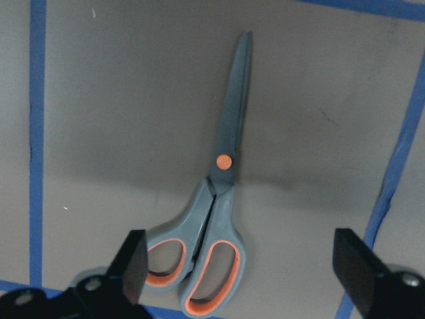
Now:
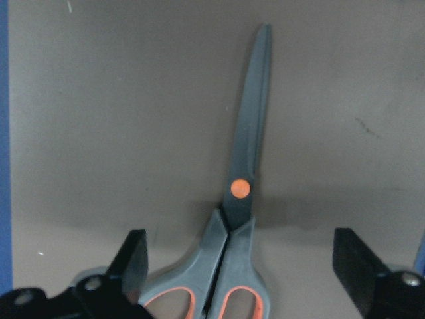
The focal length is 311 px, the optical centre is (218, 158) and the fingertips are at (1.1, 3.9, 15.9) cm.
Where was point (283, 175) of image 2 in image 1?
[259, 152]
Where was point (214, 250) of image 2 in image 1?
[202, 210]
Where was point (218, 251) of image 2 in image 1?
[205, 211]
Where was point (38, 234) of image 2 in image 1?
[64, 193]
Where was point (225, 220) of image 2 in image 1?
[211, 187]
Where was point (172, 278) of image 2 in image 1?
[169, 231]
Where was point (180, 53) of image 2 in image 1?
[178, 52]
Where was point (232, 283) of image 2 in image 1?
[216, 237]
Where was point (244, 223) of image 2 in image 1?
[226, 191]
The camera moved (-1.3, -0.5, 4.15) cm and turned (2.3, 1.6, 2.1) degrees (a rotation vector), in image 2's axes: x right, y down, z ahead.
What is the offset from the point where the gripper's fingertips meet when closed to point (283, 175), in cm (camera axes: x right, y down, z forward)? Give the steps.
Same point in image 1: (259, 152)
Lens distortion: small
Corrected for the turn = (259, 152) rotated by (-2.3, -1.6, -2.1) degrees = (250, 163)
Parallax in x = 250 − 283 = -33 px
Pixels from centre = 250 − 218 = 32 px
Depth = (focal length × move right − pixels from centre × move ahead) ÷ parallax = (311 × (-1.3) − 32 × 4.15) ÷ (-33) = (-404.3 − 132.8) ÷ (-33) = -537.1 ÷ (-33) = 16.3 cm
Right of the camera = (x − centre x) × depth ÷ focal length = (283 − 218) × 16.3 ÷ 311 = 3.4 cm
Down from the camera = (y − centre y) × depth ÷ focal length = (175 − 158) × 16.3 ÷ 311 = 0.9 cm
Offset = (right, down, depth) − fingertips = (3.4, 0.9, 16.3) − (1.1, 3.9, 15.9) = (2.3, -3.0, 0.4) cm
Between the fingers? no
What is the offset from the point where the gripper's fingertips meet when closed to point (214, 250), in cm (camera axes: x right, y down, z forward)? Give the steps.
Same point in image 1: (202, 210)
Lens distortion: small
Corrected for the turn = (202, 210) rotated by (-2.3, -1.6, -2.1) degrees = (195, 224)
Parallax in y = 224 − 250 = -26 px
Pixels from centre = 224 − 158 = 66 px
Depth = (focal length × move down − pixels from centre × move ahead) ÷ parallax = (311 × (-0.5) − 66 × 4.15) ÷ (-26) = (-155.5 − 273.9) ÷ (-26) = -429.4 ÷ (-26) = 16.5 cm
Right of the camera = (x − centre x) × depth ÷ focal length = (214 − 218) × 16.5 ÷ 311 = -0.2 cm
Down from the camera = (y − centre y) × depth ÷ focal length = (250 − 158) × 16.5 ÷ 311 = 4.9 cm
Offset = (right, down, depth) − fingertips = (-0.2, 4.9, 16.5) − (1.1, 3.9, 15.9) = (-1.3, 1.0, 0.6) cm
Between the fingers? maybe
